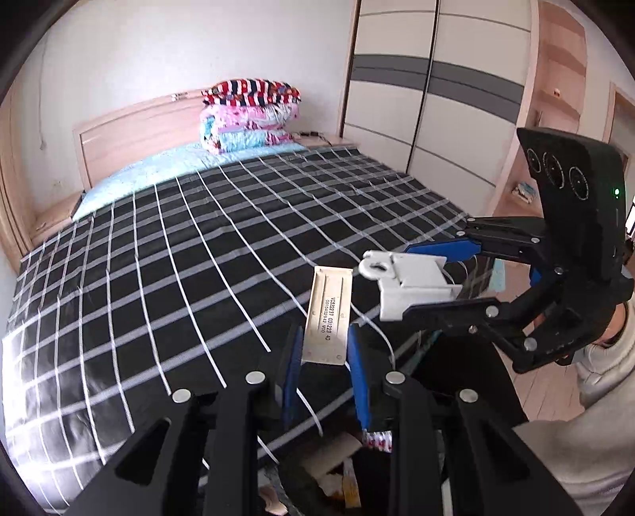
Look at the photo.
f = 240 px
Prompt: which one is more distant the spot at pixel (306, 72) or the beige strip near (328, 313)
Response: the spot at pixel (306, 72)

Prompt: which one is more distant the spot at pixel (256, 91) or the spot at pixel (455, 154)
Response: the spot at pixel (455, 154)

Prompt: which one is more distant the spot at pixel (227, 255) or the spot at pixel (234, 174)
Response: the spot at pixel (234, 174)

